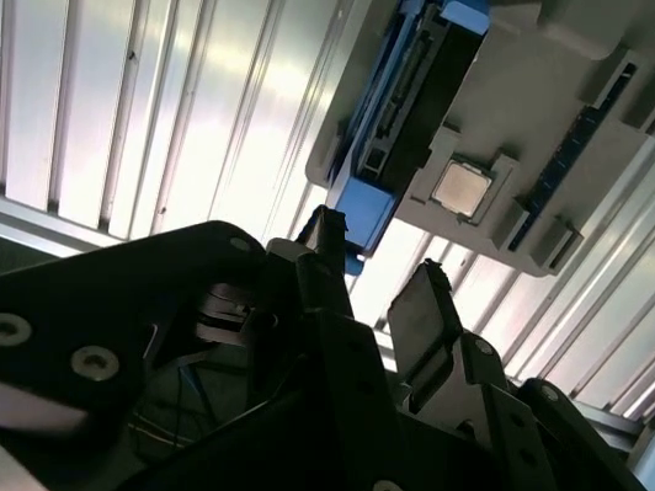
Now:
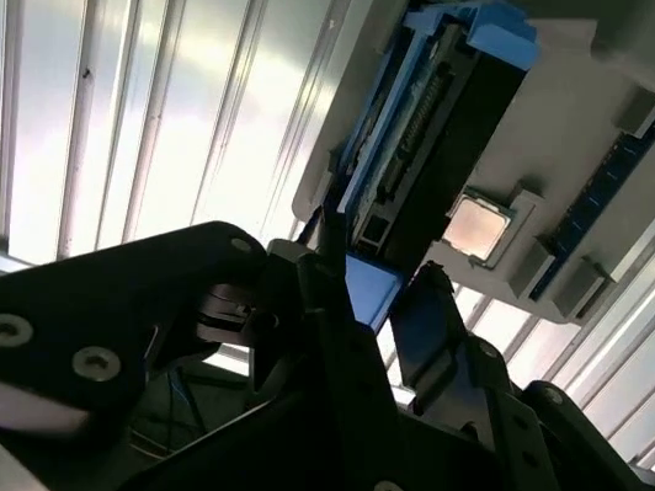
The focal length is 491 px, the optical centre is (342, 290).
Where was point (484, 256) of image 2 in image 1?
[470, 213]
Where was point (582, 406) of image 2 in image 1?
[560, 356]
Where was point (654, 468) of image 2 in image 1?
[625, 414]
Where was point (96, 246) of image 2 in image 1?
[135, 207]
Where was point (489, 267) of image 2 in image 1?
[474, 223]
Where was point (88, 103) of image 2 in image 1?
[133, 81]
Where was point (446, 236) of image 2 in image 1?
[436, 196]
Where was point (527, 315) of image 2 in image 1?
[509, 269]
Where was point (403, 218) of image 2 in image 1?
[397, 149]
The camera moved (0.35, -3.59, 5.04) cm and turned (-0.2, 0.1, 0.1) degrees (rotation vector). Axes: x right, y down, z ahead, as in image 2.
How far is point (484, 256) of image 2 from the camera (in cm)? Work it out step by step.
Match in image 1: (470, 213)
Lens distortion: small
With the camera's turn undone = (470, 213) rotated by (0.2, -0.1, -0.1) degrees = (469, 211)
Shift in y = 211 - 256 = -45 px
Pixels from centre = 211 - 290 = -79 px
Depth = (focal length · move down - pixels from centre · move ahead) / shift = (491 · (-3.59) - (-79) · 5.04) / (-45) = (-1762.69 - (-398.16)) / (-45) = -1364.53 / (-45) = 30.3 cm
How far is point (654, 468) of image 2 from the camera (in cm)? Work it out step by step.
Match in image 1: (625, 414)
Lens distortion: small
With the camera's turn undone = (625, 414) rotated by (0.2, -0.1, -0.1) degrees = (624, 412)
Shift in y = 412 - 468 = -56 px
Pixels from centre = 412 - 290 = 122 px
Depth = (focal length · move down - pixels from centre · move ahead) / shift = (491 · (-3.59) - 122 · 5.04) / (-56) = (-1762.69 - 614.88) / (-56) = -2377.57 / (-56) = 42.5 cm
